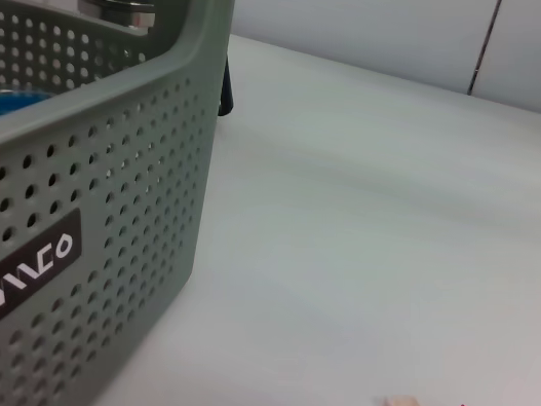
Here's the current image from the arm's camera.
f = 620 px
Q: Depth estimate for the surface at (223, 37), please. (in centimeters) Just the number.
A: 29.6
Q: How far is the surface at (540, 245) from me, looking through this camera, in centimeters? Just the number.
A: 48.0
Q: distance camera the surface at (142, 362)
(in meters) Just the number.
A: 0.313
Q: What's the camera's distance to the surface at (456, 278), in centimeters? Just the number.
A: 42.2
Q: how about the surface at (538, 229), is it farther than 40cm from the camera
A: Yes
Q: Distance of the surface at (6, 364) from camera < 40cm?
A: Yes
